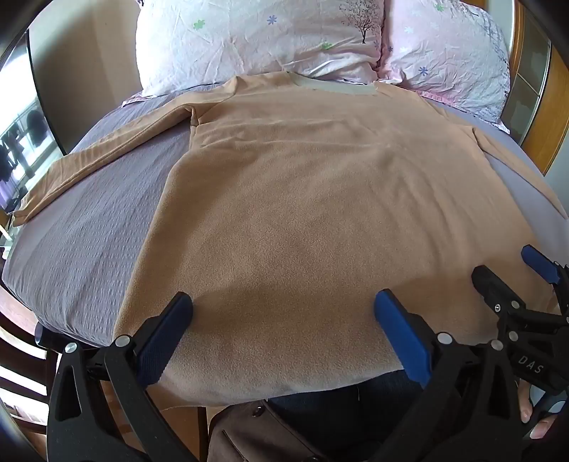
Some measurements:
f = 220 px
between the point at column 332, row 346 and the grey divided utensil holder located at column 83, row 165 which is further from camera not in frame
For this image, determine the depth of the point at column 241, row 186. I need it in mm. 163 mm
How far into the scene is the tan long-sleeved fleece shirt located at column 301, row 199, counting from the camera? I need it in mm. 155 mm
